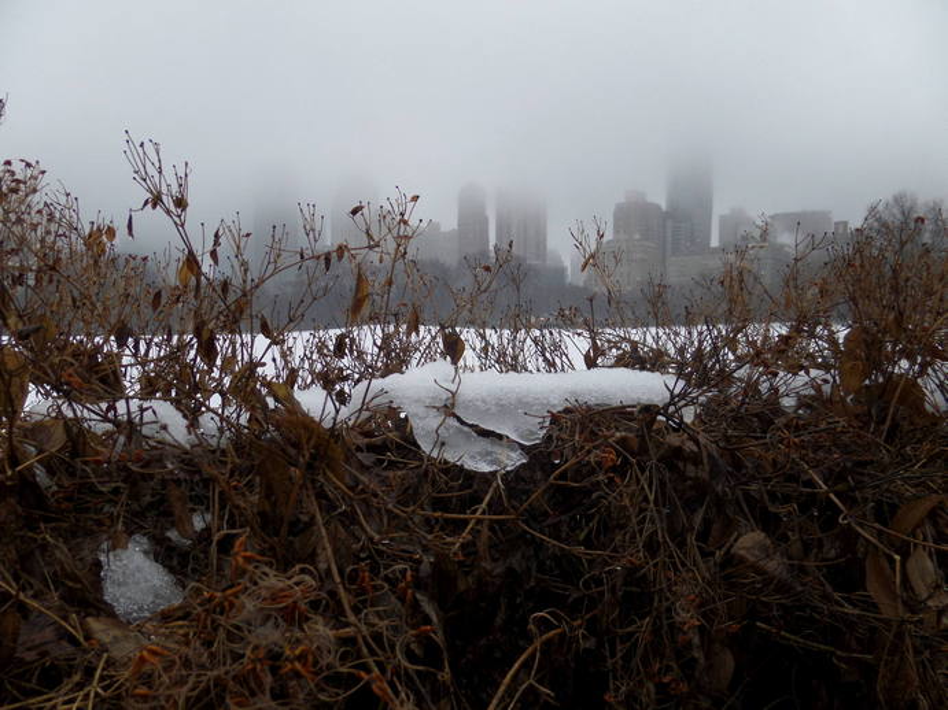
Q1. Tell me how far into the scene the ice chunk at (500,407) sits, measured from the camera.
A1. about 80.6 centimetres

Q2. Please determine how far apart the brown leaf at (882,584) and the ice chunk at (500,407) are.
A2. about 40.6 centimetres

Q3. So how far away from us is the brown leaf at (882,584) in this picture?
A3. about 70.3 centimetres

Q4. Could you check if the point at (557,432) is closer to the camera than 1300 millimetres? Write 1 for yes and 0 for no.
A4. 1

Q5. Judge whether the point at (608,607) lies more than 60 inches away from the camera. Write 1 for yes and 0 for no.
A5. 0

